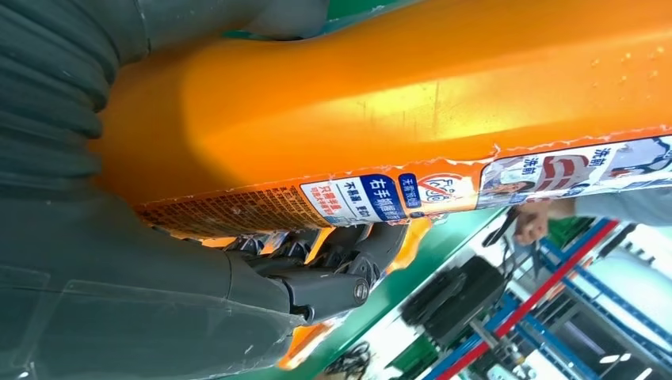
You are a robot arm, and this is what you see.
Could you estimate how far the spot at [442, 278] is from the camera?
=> Around 819 millimetres.
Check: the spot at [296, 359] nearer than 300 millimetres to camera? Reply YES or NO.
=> NO.
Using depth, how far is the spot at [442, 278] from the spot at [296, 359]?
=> Around 497 millimetres.
